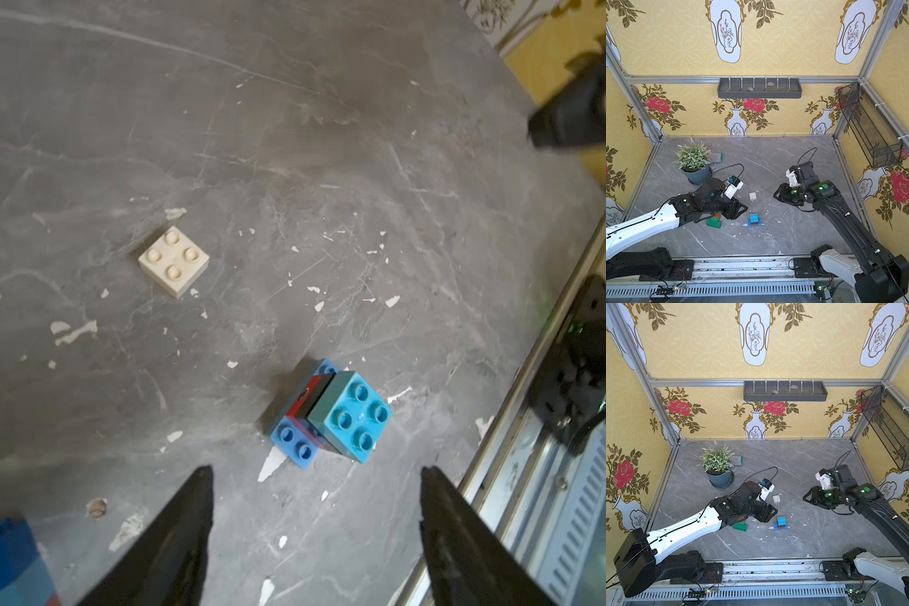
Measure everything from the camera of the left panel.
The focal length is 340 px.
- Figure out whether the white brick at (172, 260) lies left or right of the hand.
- Left for the white brick at (172, 260).
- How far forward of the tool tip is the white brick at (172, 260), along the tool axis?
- The white brick at (172, 260): 14.4 cm.
